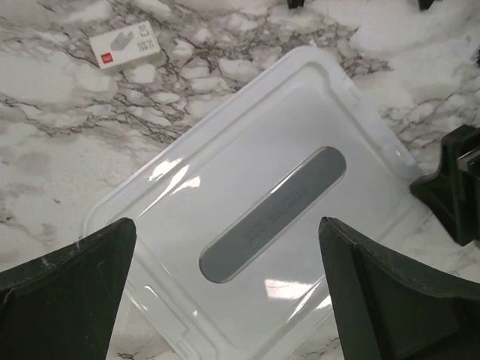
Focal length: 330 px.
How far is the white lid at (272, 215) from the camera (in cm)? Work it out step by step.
True span ≈ 29.8 cm
Endpoints: (146, 316), (385, 126)
Span in pixels = √((385 - 146)² + (316 - 126)²) = 305 px
Depth = focal length · true span / span in pixels = 330 · 29.8 / 305 = 32.2 cm
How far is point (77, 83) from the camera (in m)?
0.293
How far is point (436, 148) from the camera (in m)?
0.346
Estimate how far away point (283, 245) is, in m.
0.312
